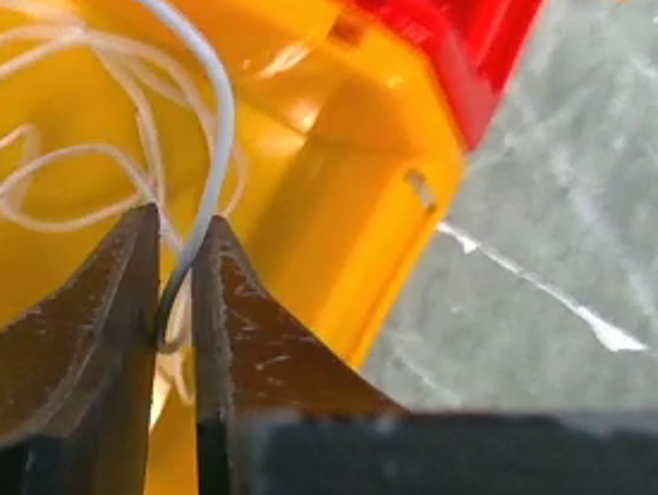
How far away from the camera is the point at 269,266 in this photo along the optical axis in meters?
0.25

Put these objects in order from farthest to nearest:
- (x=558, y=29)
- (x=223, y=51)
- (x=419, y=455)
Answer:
(x=558, y=29) → (x=223, y=51) → (x=419, y=455)

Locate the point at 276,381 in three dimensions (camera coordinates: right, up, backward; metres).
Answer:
(-0.005, -0.011, -0.084)

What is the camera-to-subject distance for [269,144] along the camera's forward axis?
10.05 inches

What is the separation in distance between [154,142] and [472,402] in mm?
120

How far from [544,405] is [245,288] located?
201 millimetres

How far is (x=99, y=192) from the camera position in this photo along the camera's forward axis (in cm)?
24.1

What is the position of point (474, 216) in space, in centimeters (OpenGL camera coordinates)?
(4.2, 1.0, -28.2)

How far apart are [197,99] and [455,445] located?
216mm

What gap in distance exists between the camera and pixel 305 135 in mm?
256

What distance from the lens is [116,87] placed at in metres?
0.24

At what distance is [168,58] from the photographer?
0.771 feet

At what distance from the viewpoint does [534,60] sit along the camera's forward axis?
28.5 centimetres

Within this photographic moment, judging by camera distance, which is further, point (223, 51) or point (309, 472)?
point (223, 51)

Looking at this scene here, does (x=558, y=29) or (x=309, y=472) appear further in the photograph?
(x=558, y=29)

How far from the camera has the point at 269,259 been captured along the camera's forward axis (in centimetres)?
25.3

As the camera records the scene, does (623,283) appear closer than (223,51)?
No

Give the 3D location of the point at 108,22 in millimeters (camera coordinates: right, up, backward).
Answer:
(-56, 57, -229)

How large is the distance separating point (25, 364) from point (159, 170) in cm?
16.3

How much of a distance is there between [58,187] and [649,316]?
0.18 m

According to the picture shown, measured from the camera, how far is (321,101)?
0.22m

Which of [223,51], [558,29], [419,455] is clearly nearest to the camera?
[419,455]
